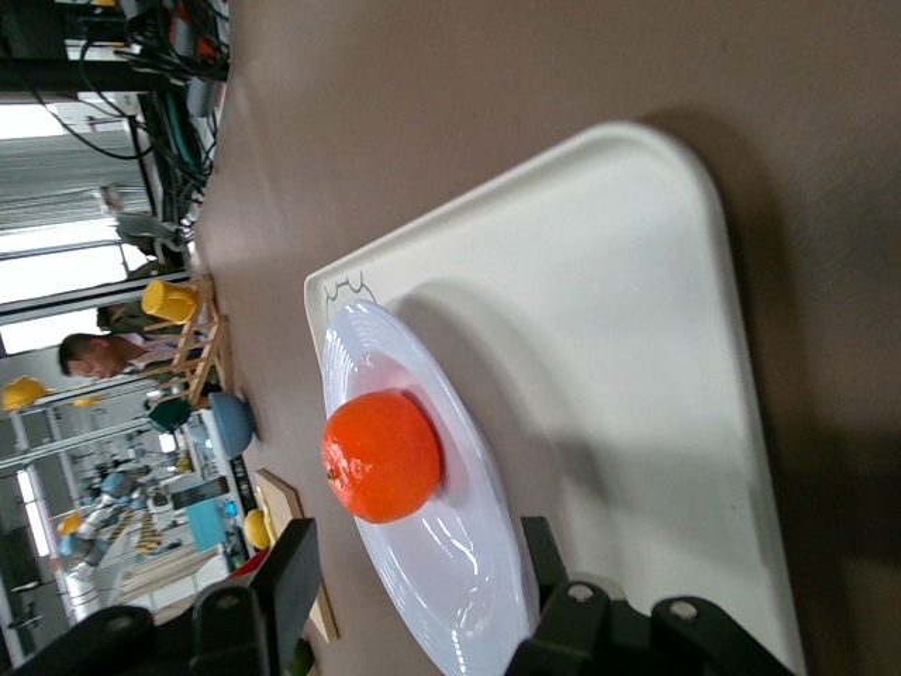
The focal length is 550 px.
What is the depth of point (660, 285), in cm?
16.1
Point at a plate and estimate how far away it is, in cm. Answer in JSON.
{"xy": [458, 580], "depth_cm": 32.3}
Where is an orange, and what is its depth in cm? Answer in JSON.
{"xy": [380, 444], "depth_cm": 29.1}
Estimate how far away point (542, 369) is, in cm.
22.1
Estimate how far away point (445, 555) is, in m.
0.342
